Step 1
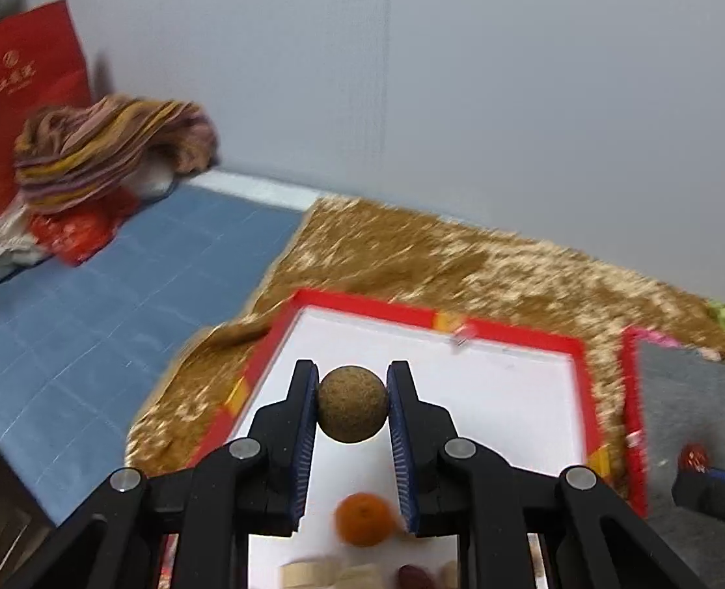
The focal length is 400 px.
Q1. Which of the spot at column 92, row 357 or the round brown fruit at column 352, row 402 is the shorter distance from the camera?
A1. the round brown fruit at column 352, row 402

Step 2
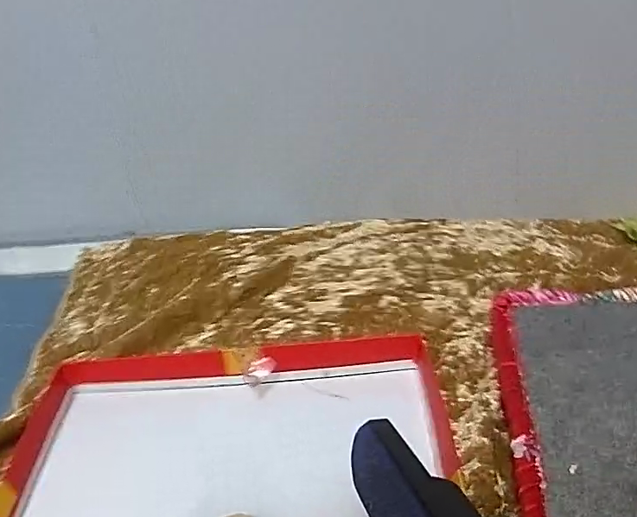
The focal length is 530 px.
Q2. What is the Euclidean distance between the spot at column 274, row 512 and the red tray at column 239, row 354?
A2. 113 millimetres

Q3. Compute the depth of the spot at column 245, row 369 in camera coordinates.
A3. 348 millimetres

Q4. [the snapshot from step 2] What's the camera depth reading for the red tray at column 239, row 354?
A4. 348 millimetres

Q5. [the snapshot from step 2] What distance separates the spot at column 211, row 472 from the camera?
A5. 296 millimetres

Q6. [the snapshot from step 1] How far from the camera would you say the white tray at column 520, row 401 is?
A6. 296 millimetres

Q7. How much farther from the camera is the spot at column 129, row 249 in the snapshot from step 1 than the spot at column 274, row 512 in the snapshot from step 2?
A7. 168 millimetres

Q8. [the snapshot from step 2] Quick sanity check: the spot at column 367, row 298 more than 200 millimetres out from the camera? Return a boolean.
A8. true

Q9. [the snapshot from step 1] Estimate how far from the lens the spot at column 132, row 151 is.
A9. 440 millimetres

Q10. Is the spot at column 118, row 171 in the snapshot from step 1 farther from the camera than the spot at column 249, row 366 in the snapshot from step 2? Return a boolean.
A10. true

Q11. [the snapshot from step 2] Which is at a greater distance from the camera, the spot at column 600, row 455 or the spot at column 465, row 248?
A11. the spot at column 465, row 248

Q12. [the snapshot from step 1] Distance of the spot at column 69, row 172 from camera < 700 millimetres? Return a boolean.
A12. true

